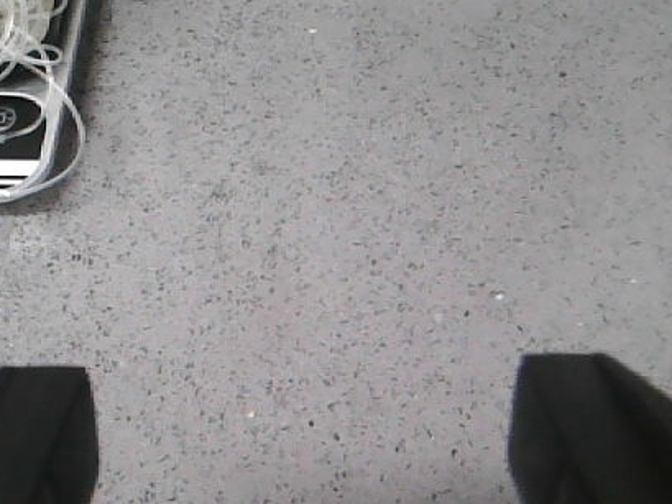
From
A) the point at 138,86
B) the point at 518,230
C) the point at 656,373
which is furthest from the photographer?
the point at 138,86

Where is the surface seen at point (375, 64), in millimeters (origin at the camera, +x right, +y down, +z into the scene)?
(19, -89, 381)

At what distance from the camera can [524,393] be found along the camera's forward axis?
0.106 meters

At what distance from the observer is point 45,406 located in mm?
93

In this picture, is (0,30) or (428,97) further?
(428,97)

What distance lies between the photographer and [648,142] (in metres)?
0.366

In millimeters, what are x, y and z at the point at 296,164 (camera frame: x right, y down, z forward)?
(-17, -38, 353)

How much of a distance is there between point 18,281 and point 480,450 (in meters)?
0.190

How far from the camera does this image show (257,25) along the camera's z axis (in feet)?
1.278

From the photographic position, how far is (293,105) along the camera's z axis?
368 mm

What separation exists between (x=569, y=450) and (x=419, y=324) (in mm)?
229

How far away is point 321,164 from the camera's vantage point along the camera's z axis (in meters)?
0.354

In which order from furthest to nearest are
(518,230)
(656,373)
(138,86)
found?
(138,86) → (518,230) → (656,373)

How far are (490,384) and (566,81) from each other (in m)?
0.154

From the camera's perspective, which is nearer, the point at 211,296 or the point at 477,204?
the point at 211,296

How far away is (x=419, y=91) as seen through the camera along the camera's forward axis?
375mm

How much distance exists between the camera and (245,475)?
292mm

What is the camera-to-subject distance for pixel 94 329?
0.314 metres

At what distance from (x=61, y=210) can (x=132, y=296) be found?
52mm

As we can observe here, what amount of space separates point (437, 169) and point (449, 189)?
11 millimetres

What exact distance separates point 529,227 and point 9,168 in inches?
8.50

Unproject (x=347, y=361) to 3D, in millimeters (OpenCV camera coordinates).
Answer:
(4, 42, 313)
